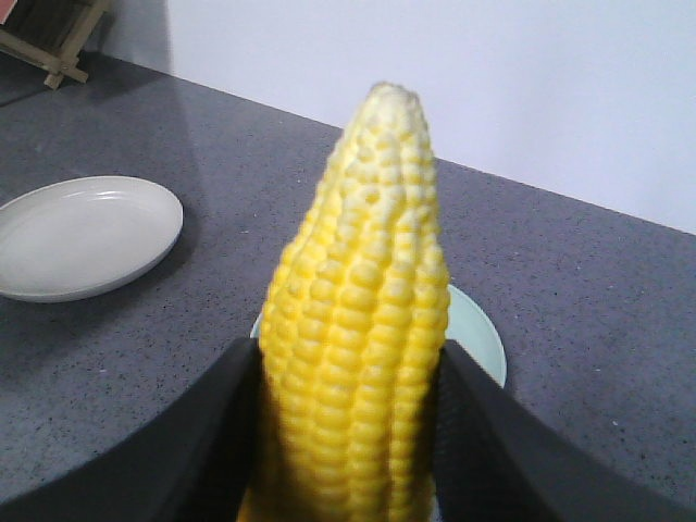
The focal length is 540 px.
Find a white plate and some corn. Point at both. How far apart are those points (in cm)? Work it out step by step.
White plate: at (78, 238), depth: about 58.3 cm
Corn: at (353, 325), depth: about 9.9 cm
Gap in the image plane: about 29.6 cm
Depth gap = 58.3 - 9.9 = 48.4 cm
Distance = sqrt(gap in the image plane^2 + depth gap^2) = sqrt(29.6^2 + 48.4^2) = 56.7 cm
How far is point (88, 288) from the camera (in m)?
0.488
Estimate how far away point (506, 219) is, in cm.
61.8
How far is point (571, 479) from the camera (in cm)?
6.9
